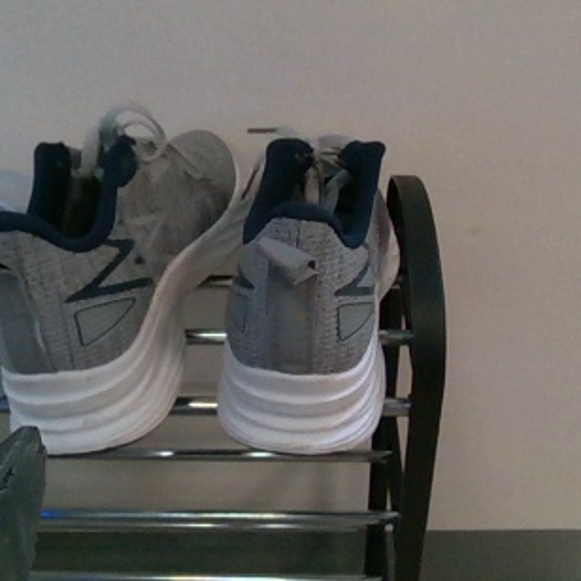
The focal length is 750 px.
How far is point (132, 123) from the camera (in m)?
0.494
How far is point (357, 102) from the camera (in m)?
0.491
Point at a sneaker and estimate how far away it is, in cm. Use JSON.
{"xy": [302, 376], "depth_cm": 34.7}
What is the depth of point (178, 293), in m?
0.391
